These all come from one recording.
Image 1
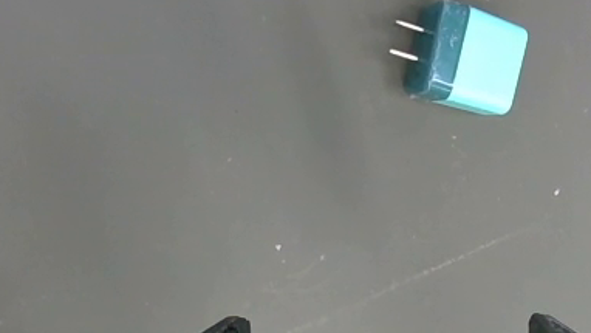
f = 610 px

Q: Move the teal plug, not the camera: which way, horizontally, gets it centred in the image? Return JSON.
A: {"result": "left"}
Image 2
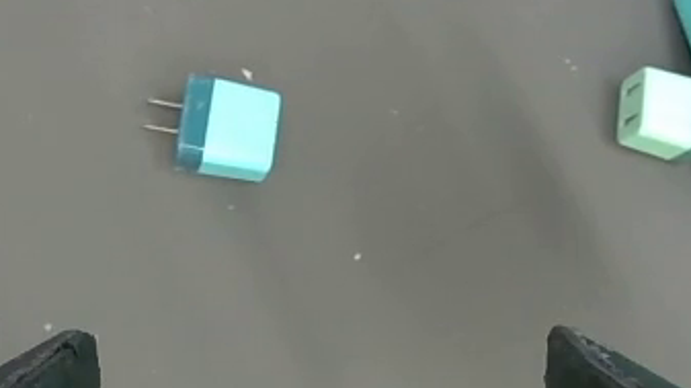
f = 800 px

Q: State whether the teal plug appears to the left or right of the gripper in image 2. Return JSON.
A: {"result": "left"}
